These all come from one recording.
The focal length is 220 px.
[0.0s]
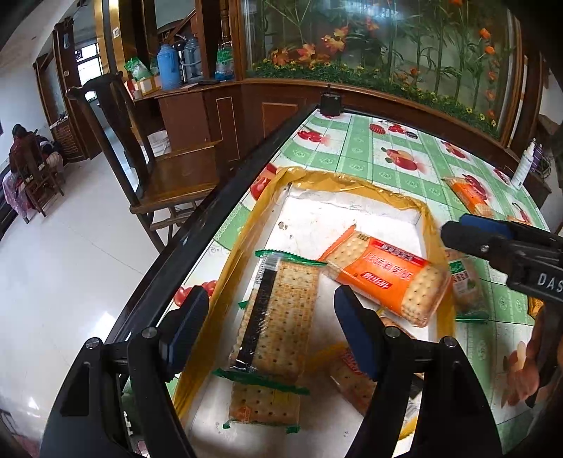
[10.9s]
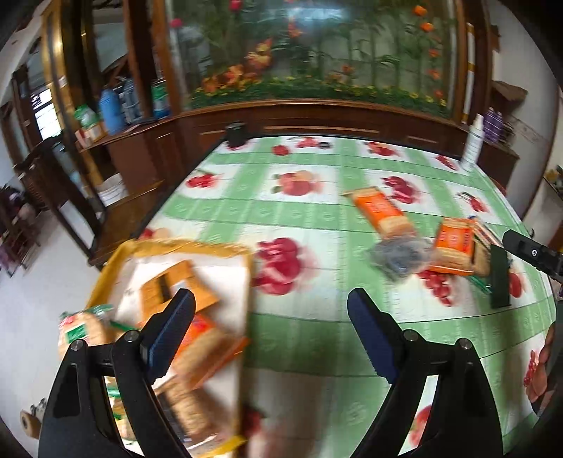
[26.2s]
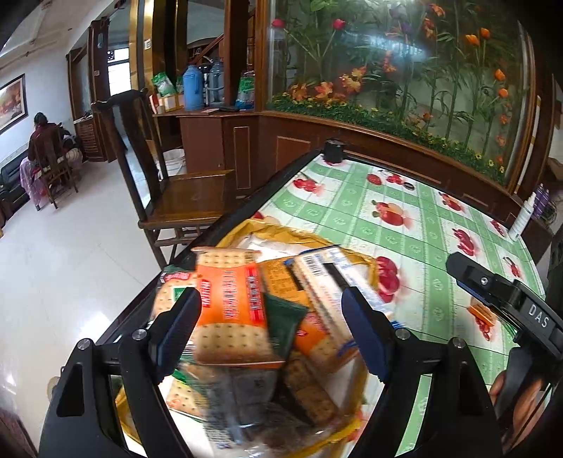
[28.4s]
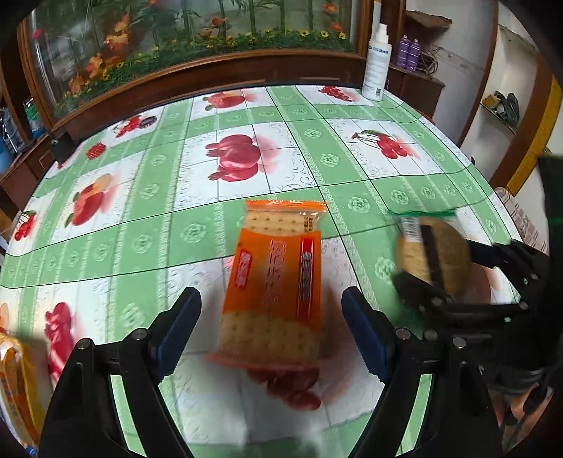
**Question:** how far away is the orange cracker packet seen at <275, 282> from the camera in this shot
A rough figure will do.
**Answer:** Maybe 5 inches.

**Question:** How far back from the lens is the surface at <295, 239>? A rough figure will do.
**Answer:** Maybe 6 inches.

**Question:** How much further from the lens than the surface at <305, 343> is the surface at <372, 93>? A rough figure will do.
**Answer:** by 9 inches

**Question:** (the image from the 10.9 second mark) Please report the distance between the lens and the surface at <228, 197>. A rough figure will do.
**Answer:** The surface at <228, 197> sits about 15 inches away.

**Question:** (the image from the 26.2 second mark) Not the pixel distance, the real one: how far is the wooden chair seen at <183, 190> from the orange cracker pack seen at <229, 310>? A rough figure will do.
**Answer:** 36 inches

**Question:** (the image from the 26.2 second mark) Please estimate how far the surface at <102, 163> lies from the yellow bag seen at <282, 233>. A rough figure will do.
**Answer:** 146 inches

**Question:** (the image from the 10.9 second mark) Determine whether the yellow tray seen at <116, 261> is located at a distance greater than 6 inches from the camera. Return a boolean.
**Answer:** True

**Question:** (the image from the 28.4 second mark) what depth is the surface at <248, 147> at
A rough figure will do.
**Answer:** That's 10 inches.

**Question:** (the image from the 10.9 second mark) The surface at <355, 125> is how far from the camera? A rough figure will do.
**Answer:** It's roughly 42 inches from the lens.

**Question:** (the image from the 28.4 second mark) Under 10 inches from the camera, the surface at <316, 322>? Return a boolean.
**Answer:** True

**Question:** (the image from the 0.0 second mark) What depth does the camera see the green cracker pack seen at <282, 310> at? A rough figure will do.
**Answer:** 5 inches.

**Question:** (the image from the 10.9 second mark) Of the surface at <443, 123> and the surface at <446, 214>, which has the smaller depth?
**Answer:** The closer one is the surface at <446, 214>.

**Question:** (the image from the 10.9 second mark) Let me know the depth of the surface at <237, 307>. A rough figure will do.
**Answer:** Around 9 inches.

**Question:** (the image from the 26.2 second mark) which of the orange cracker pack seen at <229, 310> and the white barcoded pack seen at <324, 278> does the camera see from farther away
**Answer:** Probably the white barcoded pack.

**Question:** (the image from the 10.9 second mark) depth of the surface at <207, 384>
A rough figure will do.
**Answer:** Its depth is about 6 inches.

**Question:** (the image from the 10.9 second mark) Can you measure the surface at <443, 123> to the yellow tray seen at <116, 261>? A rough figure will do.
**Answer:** About 61 inches.

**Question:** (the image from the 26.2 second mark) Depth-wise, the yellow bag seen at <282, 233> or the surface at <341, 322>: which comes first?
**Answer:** The surface at <341, 322>, it seems.

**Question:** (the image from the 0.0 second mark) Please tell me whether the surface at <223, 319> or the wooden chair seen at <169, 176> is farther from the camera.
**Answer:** That's the wooden chair seen at <169, 176>.

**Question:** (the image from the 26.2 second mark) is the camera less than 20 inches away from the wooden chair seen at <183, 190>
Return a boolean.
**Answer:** False

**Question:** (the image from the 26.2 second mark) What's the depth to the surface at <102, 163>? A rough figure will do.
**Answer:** Looks like 101 inches.

